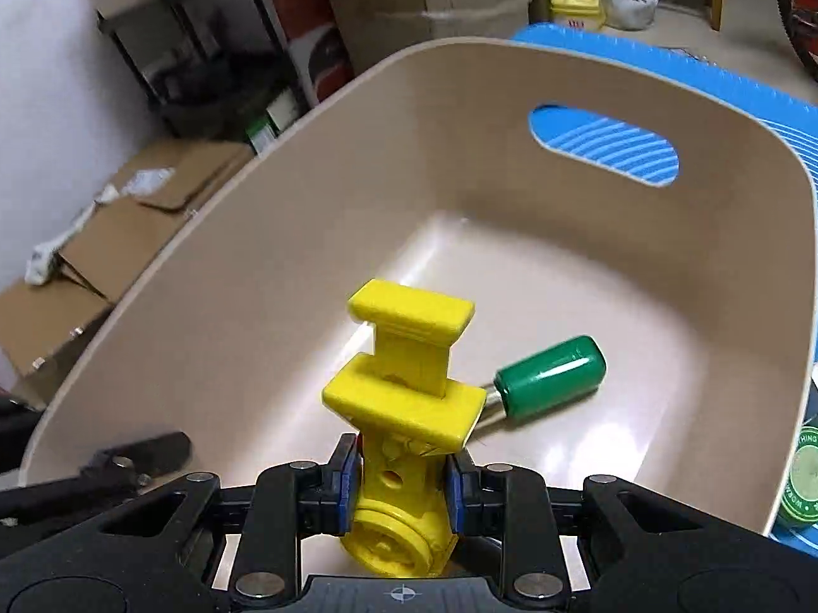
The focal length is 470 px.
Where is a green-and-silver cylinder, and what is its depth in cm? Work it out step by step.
Location: (551, 375)
Opposite edges: (532, 354), (554, 408)
Span in pixels = √((554 − 532)² + (408 − 354)²) = 58 px
Real span ≈ 2.7 cm
Distance from the camera = focal length × real span / span in pixels = 470 × 2.7 / 58 = 21.9 cm
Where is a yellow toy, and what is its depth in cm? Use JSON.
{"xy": [405, 401], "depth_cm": 11.5}
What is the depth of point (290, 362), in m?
0.237
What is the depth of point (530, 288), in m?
0.256
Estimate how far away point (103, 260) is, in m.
0.696
